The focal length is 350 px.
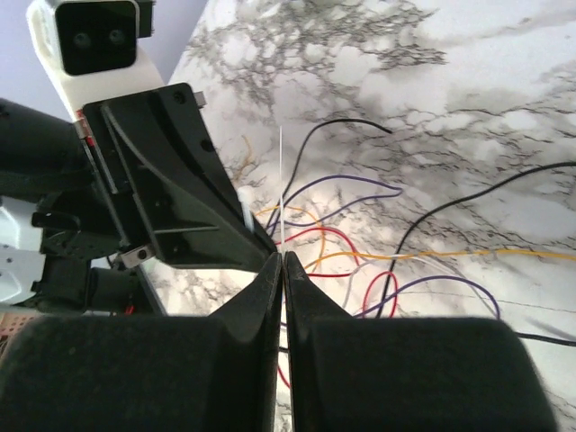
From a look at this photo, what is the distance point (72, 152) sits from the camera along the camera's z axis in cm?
23.6

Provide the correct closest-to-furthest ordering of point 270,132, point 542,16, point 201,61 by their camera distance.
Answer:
1. point 542,16
2. point 270,132
3. point 201,61

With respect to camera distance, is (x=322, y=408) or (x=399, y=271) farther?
(x=399, y=271)

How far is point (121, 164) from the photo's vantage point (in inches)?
7.66

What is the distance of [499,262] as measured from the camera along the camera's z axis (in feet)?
0.719

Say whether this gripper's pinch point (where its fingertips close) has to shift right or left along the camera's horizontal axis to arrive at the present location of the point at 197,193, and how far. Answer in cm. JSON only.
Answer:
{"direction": "left", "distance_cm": 4.1}

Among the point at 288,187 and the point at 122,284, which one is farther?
the point at 122,284

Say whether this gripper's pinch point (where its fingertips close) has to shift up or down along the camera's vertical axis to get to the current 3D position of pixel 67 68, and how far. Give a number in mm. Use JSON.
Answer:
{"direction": "up", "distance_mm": 97}

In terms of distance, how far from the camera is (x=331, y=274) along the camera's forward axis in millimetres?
303

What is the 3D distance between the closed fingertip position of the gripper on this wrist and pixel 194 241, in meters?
0.073

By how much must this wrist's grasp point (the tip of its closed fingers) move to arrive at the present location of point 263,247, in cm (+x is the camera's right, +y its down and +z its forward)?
(-0.7, -0.4, 2.5)

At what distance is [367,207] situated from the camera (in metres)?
0.297

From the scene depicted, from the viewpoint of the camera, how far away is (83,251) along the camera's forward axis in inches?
12.35

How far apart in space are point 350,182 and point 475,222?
0.371ft

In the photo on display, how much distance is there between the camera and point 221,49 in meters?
0.565

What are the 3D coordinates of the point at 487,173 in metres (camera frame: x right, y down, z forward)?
(0.135, -0.030, 0.239)

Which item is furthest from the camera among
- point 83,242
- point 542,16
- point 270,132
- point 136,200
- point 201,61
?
point 201,61

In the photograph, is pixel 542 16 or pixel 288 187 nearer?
pixel 542 16

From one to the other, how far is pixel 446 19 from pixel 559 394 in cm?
28.2

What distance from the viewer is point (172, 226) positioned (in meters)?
0.202

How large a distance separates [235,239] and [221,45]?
49.6 cm

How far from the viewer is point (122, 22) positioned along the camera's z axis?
0.187m

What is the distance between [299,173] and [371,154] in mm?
83

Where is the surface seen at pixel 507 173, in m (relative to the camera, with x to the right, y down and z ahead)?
(0.143, -0.029, 0.230)

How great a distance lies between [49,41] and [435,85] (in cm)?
26.3

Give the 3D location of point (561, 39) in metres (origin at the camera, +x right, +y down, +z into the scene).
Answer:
(0.178, -0.118, 0.230)

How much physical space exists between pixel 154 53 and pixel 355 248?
0.610m
